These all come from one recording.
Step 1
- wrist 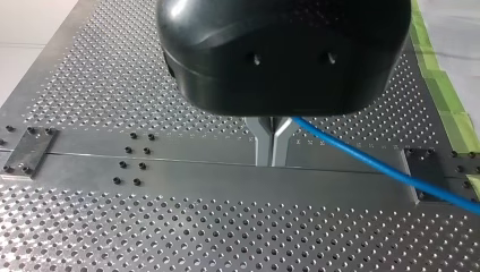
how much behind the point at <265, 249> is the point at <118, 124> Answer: 5.5 inches.
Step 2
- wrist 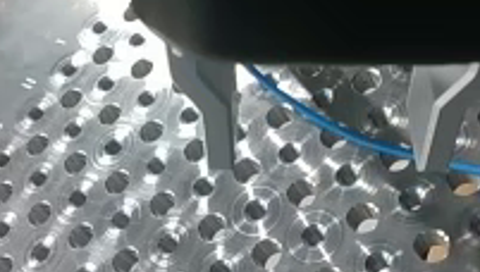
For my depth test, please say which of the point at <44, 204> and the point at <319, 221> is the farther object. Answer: The point at <44, 204>.
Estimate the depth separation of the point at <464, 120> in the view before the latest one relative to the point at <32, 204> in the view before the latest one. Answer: 4.6 inches.
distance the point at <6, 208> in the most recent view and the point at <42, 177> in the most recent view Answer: 0.6 inches.
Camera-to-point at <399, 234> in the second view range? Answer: 7.4 inches.
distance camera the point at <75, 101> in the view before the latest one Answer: 24.8 inches.
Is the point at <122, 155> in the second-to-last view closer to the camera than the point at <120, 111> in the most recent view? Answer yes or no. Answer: No.
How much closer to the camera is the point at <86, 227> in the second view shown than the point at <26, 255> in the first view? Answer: 8.6 inches.
